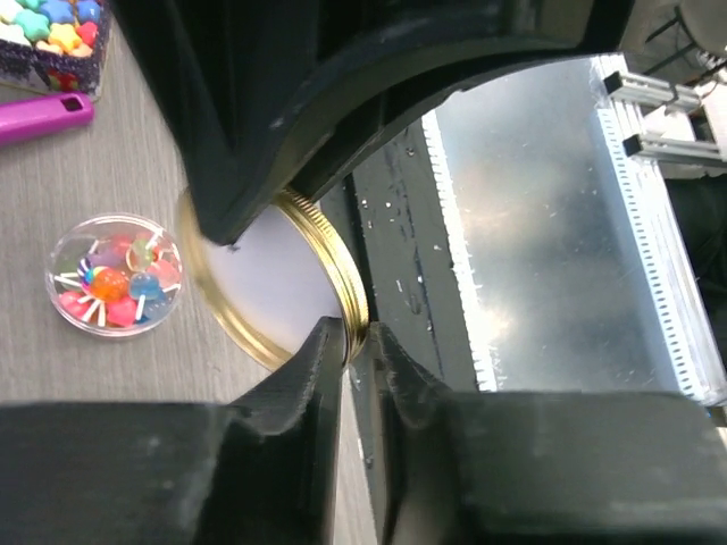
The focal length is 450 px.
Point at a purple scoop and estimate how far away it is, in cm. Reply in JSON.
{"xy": [26, 119], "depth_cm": 31.8}
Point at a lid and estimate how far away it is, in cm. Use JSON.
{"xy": [289, 275], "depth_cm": 14.1}
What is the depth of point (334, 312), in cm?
13.7
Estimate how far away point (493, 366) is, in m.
0.492
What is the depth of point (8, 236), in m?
0.321
